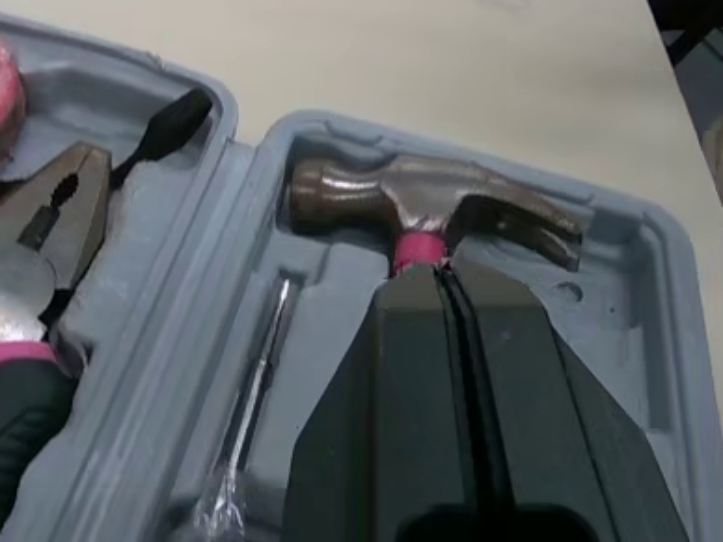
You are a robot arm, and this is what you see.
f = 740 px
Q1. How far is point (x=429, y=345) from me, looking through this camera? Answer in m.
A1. 0.074 m

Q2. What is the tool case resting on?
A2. A pale, cream-colored tabletop.

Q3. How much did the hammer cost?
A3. I can't tell its price from the photo.

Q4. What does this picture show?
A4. A dark gripper reaches over an open gray tool case that holds a claw hammer, pliers and other tools.

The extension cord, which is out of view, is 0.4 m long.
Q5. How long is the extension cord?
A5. 0.4 m

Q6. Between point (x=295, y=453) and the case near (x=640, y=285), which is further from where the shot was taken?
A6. the case near (x=640, y=285)

